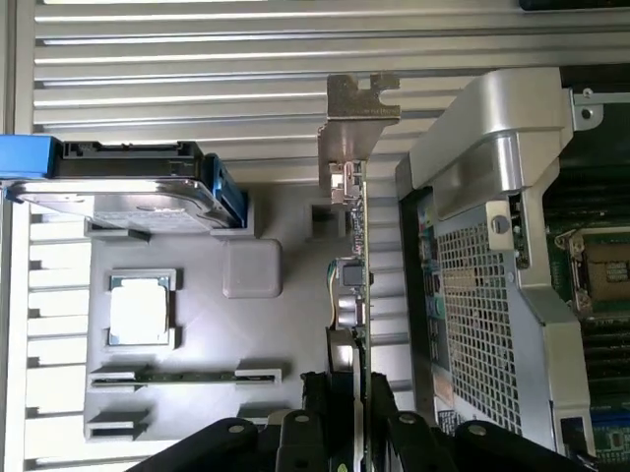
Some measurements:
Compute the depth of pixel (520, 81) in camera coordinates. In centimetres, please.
17.8
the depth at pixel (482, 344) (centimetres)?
22.4
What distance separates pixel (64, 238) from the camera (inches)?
12.9
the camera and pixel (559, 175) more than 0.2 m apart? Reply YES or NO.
YES
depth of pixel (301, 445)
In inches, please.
3.5
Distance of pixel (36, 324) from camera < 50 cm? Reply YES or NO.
YES
